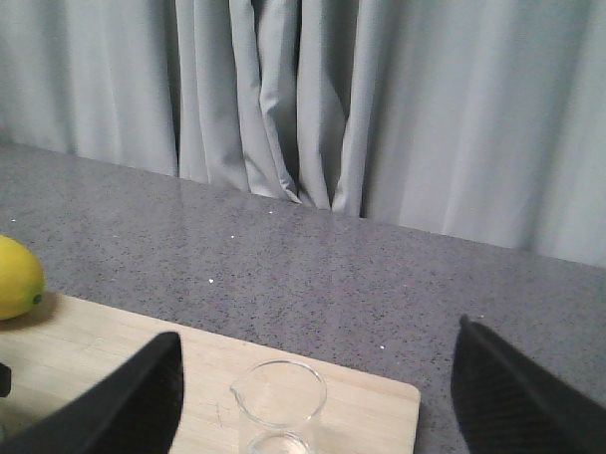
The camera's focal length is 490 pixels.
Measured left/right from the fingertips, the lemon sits 223 mm to the left.
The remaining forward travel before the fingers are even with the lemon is 239 mm.
